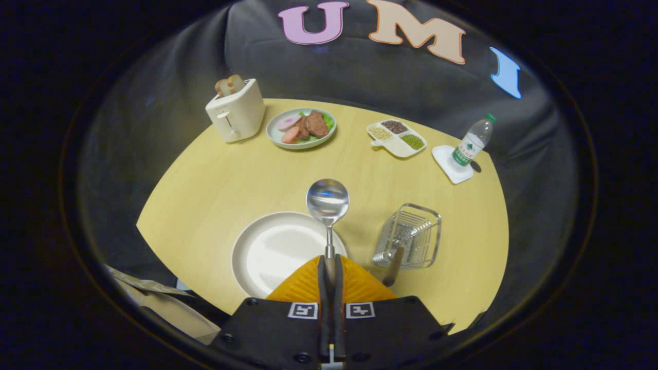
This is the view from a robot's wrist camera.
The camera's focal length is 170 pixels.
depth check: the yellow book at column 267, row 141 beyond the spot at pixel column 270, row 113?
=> No yellow book in view.
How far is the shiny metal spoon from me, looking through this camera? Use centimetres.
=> 16.2 cm.
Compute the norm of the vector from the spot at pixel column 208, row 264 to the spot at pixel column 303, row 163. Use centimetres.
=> 35.7 cm.
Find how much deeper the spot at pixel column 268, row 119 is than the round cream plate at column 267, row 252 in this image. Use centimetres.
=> 25.6 cm.
